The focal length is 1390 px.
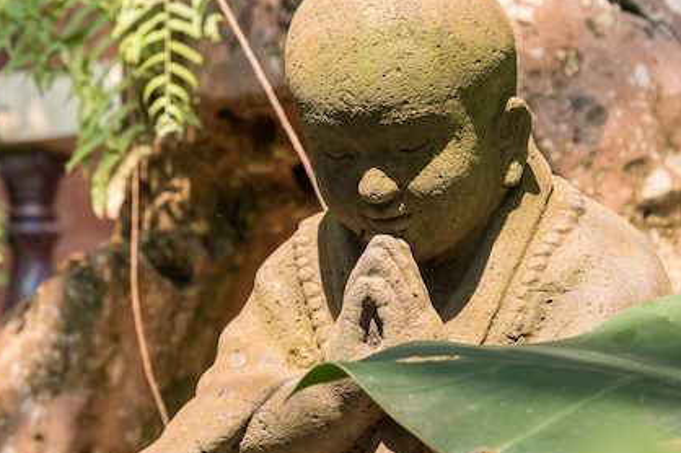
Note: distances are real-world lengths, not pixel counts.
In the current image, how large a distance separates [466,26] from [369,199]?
24 centimetres

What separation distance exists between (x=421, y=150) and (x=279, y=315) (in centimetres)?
34

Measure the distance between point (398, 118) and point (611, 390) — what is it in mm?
902

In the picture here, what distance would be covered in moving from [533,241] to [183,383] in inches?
52.1

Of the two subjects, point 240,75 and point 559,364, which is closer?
point 559,364

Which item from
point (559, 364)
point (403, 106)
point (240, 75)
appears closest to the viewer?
point (559, 364)

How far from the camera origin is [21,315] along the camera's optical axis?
112 inches

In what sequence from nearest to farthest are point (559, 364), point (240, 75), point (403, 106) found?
point (559, 364)
point (403, 106)
point (240, 75)

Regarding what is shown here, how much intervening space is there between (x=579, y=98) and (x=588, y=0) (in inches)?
7.6

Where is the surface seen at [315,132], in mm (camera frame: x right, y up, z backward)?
(-31, 114, -1691)

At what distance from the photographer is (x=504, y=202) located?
1.79m

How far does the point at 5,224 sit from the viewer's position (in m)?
3.58

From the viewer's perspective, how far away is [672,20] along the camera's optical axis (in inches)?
106

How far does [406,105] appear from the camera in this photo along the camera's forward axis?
1618mm

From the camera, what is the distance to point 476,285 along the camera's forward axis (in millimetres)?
1754

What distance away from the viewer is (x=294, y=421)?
1689mm

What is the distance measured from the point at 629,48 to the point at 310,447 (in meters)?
1.16

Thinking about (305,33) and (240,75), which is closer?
(305,33)

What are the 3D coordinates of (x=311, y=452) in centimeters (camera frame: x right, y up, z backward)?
(-4, -28, -171)

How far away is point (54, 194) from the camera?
375cm

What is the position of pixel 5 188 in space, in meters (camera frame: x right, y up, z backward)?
(-0.91, 0.10, -3.79)

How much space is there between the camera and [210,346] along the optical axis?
9.71ft

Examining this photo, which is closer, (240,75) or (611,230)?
(611,230)
